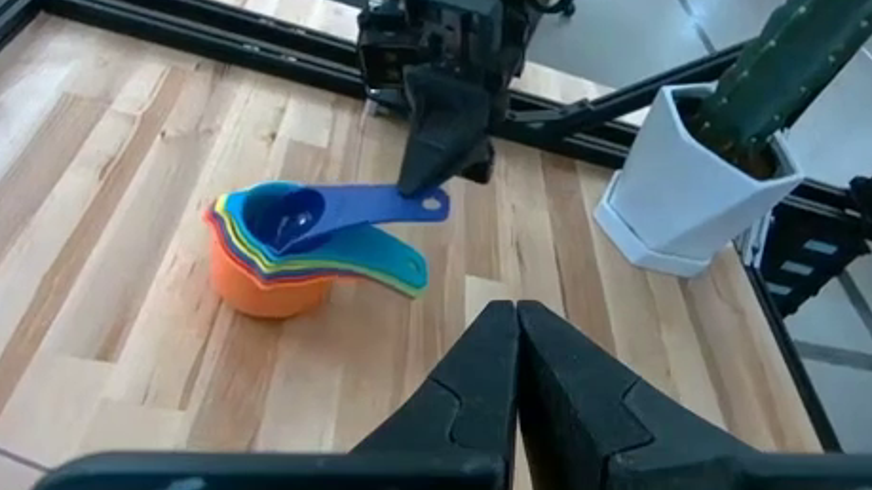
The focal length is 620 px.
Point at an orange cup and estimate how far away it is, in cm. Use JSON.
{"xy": [266, 301], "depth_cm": 40.4}
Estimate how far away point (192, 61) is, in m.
0.582
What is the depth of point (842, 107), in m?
3.588
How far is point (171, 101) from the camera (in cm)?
53.6
